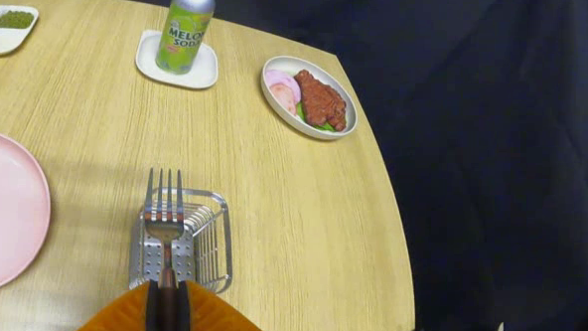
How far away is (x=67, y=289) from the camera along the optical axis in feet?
0.760

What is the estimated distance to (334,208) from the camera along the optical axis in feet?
1.575

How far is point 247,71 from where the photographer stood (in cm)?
56.3

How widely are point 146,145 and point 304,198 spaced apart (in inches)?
9.08

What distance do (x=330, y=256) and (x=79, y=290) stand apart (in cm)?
31.0

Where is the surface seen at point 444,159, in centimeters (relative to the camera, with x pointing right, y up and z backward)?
(43.7, 1.3, -85.3)

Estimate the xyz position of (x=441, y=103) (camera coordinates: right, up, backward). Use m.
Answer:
(0.443, 0.184, -0.857)

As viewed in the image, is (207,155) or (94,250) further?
(207,155)

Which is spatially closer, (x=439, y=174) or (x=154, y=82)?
(x=154, y=82)

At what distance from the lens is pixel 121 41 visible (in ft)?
1.486

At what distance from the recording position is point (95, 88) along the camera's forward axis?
14.75 inches

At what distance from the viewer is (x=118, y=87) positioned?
0.397 m

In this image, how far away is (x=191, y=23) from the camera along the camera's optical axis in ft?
1.243

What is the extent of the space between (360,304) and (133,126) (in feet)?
1.361

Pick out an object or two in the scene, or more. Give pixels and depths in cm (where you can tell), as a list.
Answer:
- wire cutlery holder (183, 241)
- tabletop (101, 109): 36.4 cm

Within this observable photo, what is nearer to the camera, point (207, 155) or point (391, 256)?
point (207, 155)

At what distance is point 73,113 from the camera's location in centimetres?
33.7

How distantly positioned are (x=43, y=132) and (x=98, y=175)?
0.320ft
